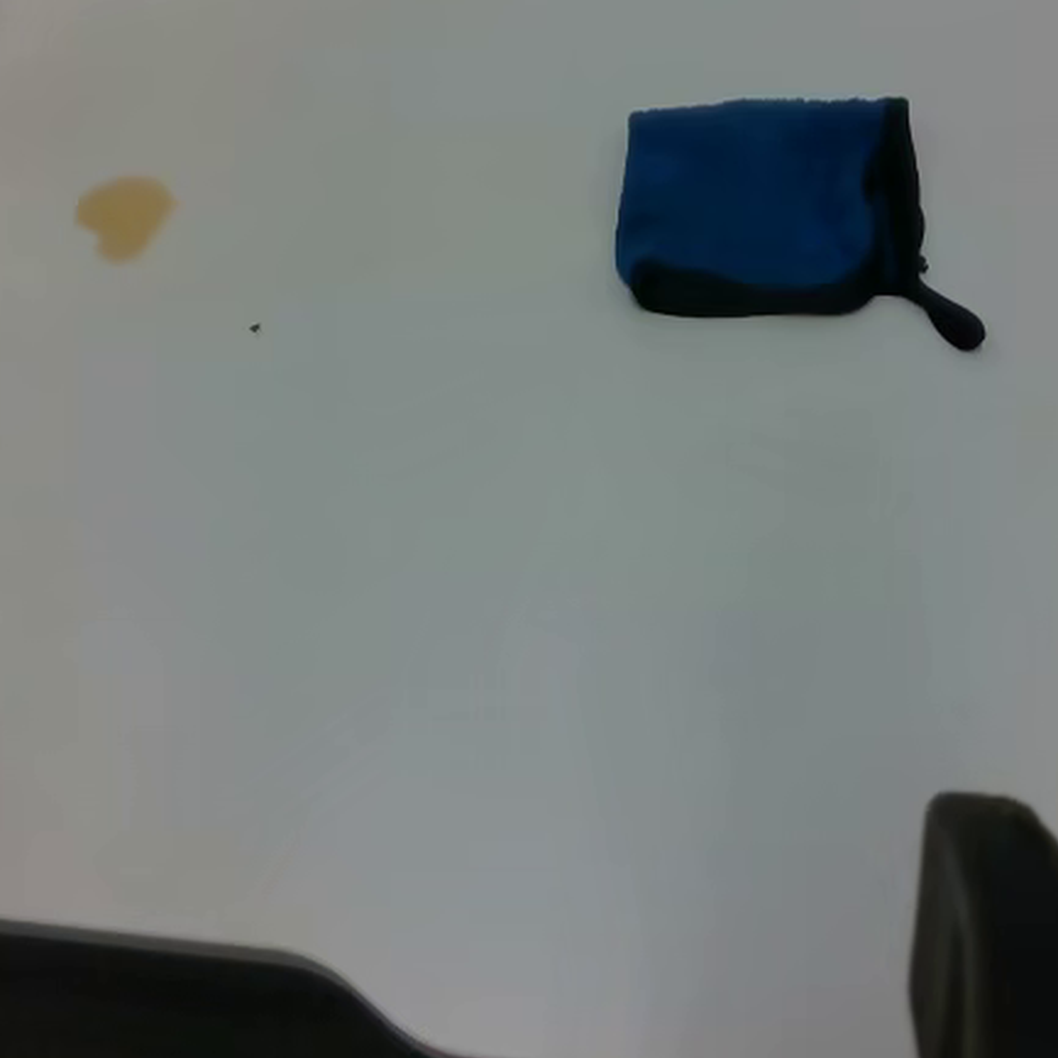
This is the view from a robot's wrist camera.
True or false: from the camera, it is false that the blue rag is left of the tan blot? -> true
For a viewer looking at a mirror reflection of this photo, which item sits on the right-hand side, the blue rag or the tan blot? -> the tan blot
